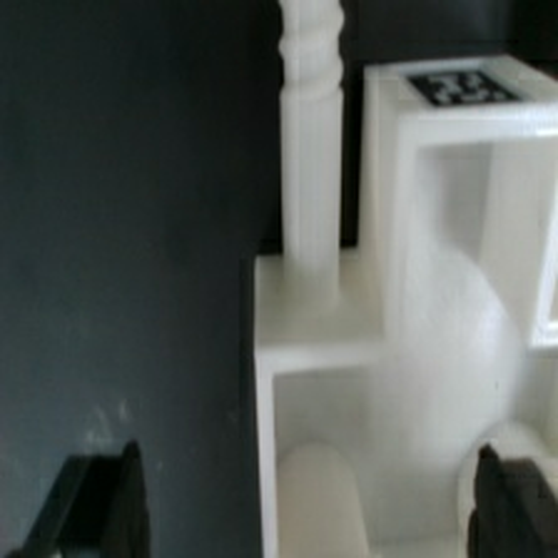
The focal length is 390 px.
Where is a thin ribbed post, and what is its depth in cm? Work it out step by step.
Position in the image: (307, 125)
Endpoints: (282, 143), (340, 143)
Size in the image = 340 - 282 = 58 px
Physical size ~ 1.3 cm
Depth = focal length * physical size / size in the image = 390 * 1.3 / 58 = 8.7 cm
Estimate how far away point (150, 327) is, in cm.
12.2
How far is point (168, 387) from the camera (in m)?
0.128
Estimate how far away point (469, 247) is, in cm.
11.9
